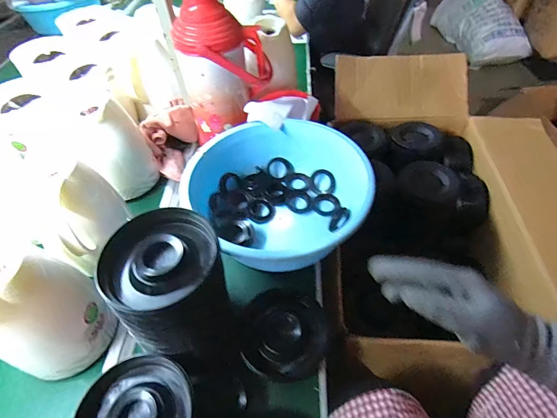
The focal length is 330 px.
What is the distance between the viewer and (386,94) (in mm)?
1053

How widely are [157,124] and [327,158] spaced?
0.459m

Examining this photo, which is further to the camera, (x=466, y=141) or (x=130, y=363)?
(x=466, y=141)

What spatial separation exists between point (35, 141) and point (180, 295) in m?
0.554

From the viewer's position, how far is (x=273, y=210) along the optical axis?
0.759 m

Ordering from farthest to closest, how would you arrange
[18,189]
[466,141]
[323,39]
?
1. [323,39]
2. [466,141]
3. [18,189]

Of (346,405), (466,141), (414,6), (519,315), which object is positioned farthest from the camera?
(414,6)

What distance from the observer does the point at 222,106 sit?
31.17 inches

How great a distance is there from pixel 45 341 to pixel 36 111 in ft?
1.787

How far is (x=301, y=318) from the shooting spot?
0.595m

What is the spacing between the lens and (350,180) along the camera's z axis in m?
0.734

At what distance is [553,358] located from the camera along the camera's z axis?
272mm

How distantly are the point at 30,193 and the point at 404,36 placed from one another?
1313 millimetres

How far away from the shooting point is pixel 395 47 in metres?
1.297

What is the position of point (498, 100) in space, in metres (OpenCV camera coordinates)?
(1.424, -0.702, 2.115)

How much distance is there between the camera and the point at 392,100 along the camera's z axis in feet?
3.463

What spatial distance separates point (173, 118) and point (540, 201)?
0.944m

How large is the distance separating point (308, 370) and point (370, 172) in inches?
14.90

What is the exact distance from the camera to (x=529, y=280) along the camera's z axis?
2.377 feet

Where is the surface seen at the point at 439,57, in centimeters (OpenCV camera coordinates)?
(49.8, -46.7, 101.0)

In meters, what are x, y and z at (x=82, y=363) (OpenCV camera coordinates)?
(-0.330, 0.261, 0.551)

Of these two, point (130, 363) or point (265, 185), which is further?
point (265, 185)
